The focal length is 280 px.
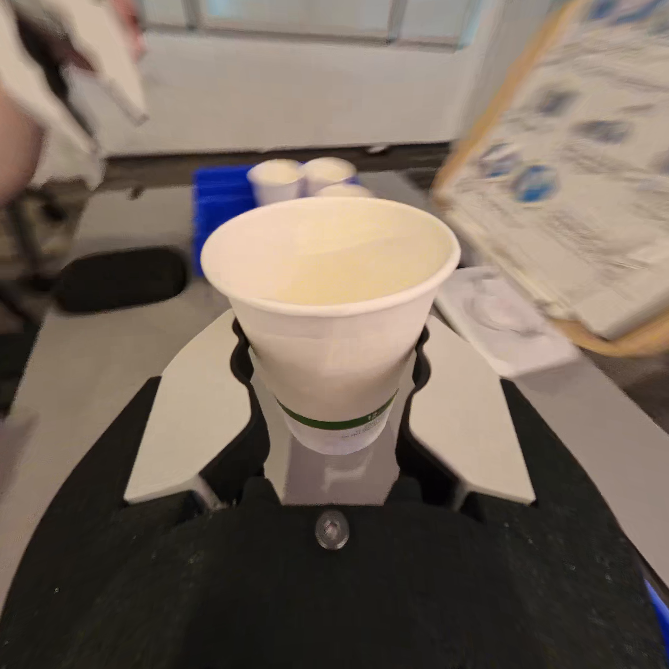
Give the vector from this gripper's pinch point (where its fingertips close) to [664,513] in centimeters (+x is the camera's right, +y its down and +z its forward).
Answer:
(35.9, 20.4, 16.2)

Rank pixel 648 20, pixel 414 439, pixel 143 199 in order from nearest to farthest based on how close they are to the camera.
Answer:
1. pixel 414 439
2. pixel 648 20
3. pixel 143 199

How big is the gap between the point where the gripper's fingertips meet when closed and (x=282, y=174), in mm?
477

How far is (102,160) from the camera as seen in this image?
2280 millimetres

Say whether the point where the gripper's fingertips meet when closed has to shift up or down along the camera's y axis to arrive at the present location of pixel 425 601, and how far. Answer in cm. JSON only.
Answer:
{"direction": "down", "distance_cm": 4.9}

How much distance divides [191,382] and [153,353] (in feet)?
1.192

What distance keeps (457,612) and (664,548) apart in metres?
0.437

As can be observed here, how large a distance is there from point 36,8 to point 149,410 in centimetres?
29.3

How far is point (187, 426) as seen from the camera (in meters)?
0.070

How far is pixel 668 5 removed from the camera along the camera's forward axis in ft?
0.778

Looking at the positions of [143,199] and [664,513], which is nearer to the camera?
[664,513]

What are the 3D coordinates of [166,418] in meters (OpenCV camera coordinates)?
(-0.043, 0.022, 0.072)

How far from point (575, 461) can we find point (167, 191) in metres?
0.813

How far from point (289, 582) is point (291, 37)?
3140 millimetres

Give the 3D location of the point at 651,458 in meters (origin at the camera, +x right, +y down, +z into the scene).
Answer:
(0.385, 0.150, 0.342)

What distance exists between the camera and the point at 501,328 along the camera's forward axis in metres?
0.447

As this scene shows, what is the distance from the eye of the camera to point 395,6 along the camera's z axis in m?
2.200

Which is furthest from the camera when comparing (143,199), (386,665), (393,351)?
(143,199)

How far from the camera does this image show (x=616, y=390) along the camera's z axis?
40.0cm

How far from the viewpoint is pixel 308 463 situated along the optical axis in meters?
0.311

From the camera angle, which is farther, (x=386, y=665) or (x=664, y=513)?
(x=664, y=513)

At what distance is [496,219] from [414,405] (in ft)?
1.192

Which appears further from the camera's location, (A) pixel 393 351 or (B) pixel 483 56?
(B) pixel 483 56

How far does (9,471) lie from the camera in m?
0.286

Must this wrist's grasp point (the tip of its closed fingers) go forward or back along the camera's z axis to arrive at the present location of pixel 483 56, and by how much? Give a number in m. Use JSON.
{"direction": "forward", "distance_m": 2.441}

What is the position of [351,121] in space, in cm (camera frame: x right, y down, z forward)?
(16.0, -201.8, 265.4)

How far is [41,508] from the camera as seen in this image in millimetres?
269
